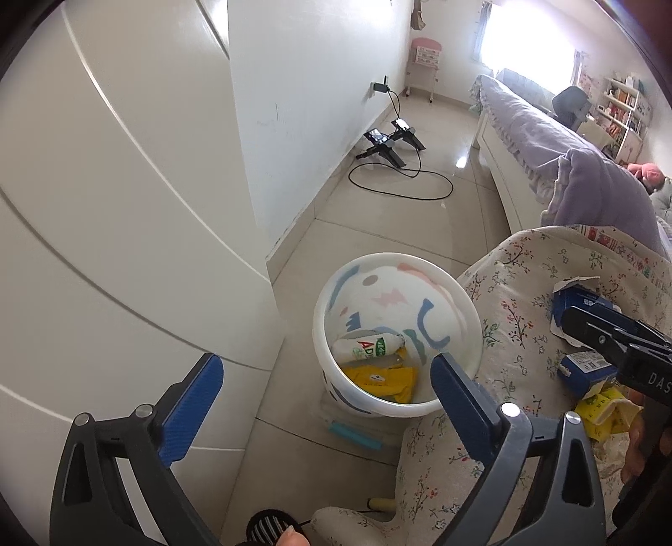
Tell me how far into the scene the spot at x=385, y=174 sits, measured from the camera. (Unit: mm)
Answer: Approx. 998 mm
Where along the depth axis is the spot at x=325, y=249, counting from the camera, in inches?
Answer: Approx. 28.5 in
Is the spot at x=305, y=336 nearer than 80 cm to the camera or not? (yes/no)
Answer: Yes
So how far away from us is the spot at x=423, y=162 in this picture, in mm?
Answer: Approx. 1101 mm
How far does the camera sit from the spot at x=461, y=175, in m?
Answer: Approx. 1.067 m
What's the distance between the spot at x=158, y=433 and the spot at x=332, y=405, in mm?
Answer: Approx. 340 mm
